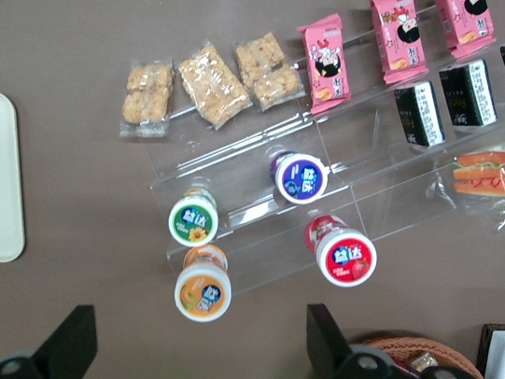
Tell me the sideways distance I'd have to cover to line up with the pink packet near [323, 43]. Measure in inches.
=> 5.3 inches to the right.
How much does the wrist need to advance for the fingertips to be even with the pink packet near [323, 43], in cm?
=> 34.4 centimeters.
